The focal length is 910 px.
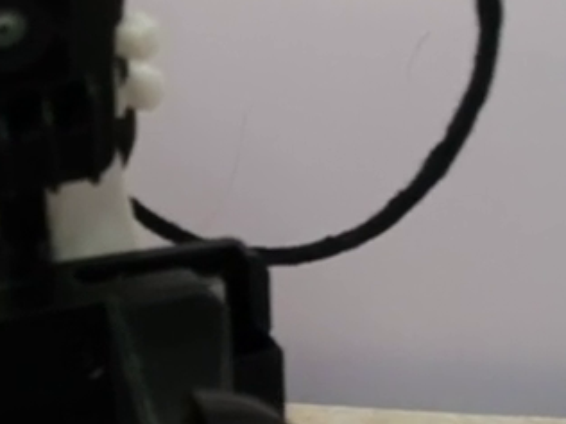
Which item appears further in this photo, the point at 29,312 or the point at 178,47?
the point at 178,47

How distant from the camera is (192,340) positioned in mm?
155

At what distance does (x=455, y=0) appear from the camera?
2.144 ft

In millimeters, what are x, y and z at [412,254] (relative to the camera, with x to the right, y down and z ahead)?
(108, 35, 755)

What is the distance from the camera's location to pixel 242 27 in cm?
63.7

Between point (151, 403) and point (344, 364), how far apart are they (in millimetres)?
669

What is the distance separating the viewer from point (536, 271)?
78.6 cm

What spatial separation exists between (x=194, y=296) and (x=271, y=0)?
49.5 cm

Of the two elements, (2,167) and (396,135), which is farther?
(396,135)

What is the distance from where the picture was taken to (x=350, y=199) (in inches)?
28.29

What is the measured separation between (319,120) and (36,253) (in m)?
0.52

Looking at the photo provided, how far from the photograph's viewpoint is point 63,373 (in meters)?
0.16

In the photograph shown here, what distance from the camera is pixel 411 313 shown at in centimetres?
78.3

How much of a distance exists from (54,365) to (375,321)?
0.64 m

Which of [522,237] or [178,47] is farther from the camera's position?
[522,237]

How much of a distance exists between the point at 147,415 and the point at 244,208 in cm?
56.8

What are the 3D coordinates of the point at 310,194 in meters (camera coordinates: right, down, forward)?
(0.022, -0.014, 0.709)

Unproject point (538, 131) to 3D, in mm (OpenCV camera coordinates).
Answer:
(204, -65, 719)

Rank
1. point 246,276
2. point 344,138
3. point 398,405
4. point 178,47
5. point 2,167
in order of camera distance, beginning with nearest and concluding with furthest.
1. point 2,167
2. point 246,276
3. point 178,47
4. point 344,138
5. point 398,405

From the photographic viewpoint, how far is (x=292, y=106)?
2.205 feet

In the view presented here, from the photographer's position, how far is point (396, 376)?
2.677 feet

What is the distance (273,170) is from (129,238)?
19.66 inches

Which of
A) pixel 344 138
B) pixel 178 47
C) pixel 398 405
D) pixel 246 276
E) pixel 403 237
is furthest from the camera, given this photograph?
pixel 398 405
